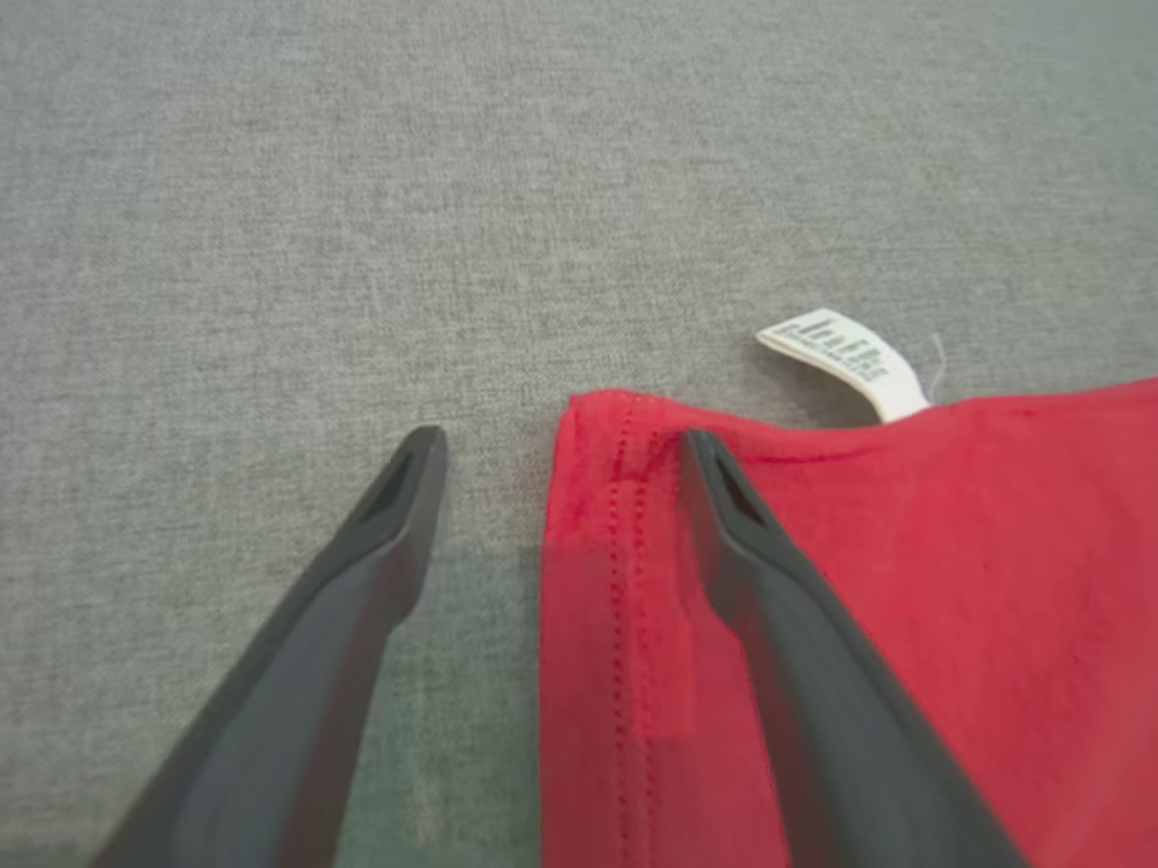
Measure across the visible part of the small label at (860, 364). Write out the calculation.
Actual size ≈ 3.3 cm
Edges: (791, 320), (925, 407)
Size in pixels = √((925 − 791)² + (407 − 320)²) = 160 px
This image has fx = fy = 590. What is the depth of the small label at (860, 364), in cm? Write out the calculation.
Depth = focal length × actual size / size in pixels = 590 × 3.3 / 160 = 12.2 cm
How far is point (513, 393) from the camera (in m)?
0.116
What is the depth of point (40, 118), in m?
0.128
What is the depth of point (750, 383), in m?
0.123
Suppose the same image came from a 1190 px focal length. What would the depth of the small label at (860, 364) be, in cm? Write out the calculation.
Depth = focal length × actual size / size in pixels = 1190 × 3.3 / 160 = 24.5 cm
